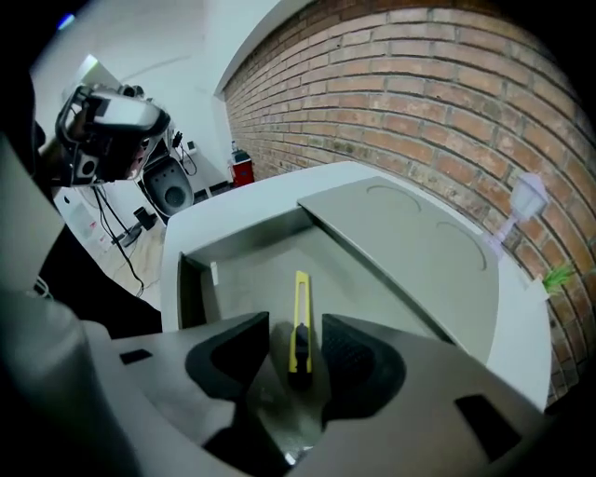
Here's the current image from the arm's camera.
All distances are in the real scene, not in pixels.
Estimate the distance that separates pixel (291, 268) and pixel (379, 126).
=> ~482 millimetres
Which has the larger depth value, pixel (320, 258) or pixel (338, 113)?
=> pixel (338, 113)
Measure how far pixel (417, 212) and pixel (305, 347) are from each other.
=> ~201 millimetres
